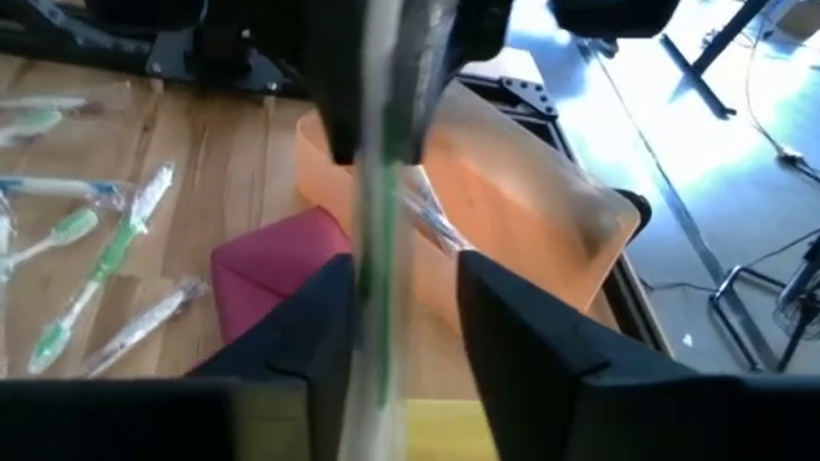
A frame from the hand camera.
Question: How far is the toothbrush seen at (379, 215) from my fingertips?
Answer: Looks like 2 cm.

